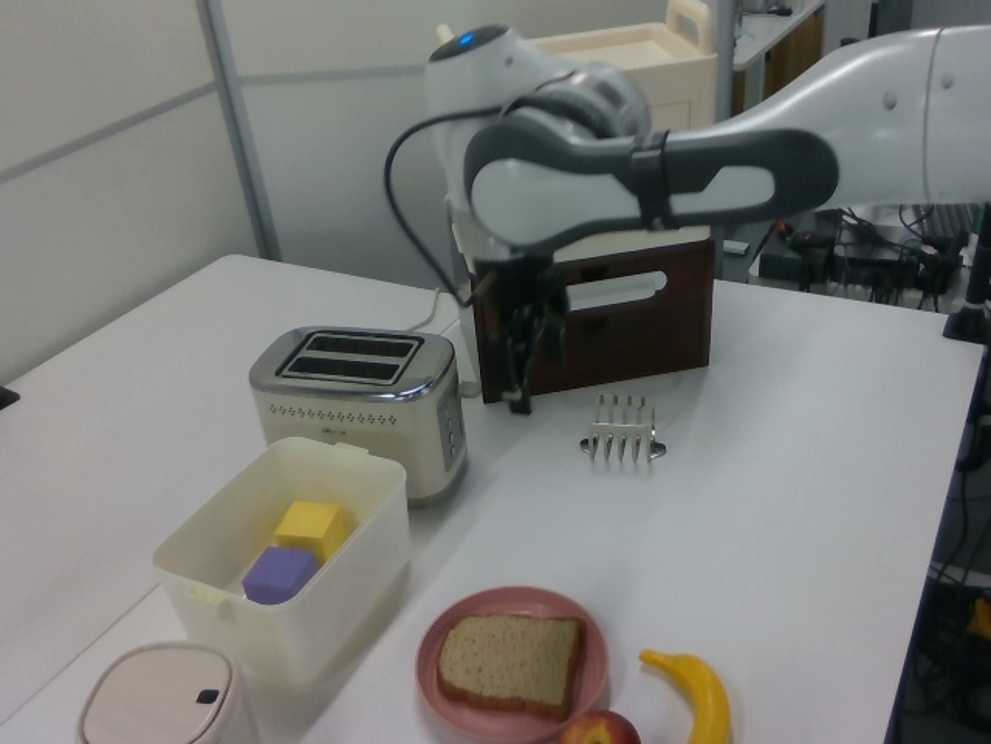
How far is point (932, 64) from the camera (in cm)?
56.5
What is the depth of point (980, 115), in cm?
55.0
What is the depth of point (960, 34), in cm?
56.9
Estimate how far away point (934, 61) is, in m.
0.565
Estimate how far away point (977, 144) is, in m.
0.557
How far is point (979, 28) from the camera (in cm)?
56.9
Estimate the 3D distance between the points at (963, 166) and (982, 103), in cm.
3.8
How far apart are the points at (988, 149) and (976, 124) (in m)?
0.017
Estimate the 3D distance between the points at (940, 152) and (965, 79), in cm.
4.3
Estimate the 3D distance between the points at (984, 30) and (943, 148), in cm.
7.4
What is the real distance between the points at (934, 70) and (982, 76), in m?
0.027
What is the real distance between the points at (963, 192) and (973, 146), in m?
0.038
